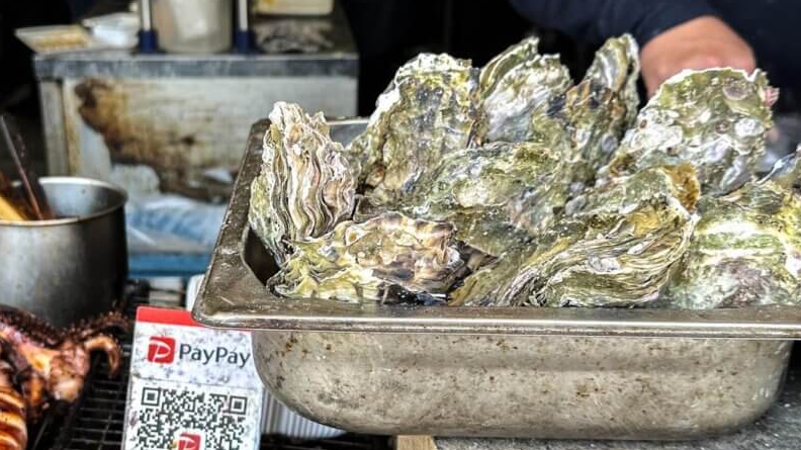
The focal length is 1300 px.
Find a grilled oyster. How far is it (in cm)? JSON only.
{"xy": [597, 252], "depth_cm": 61.6}
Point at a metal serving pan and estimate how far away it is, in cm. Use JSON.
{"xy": [520, 350], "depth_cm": 62.2}
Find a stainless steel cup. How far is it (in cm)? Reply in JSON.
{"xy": [56, 252], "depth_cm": 96.0}
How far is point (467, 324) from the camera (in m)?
0.602
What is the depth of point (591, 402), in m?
0.645
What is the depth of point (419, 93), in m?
0.736
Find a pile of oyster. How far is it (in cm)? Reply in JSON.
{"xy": [546, 190], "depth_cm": 69.3}
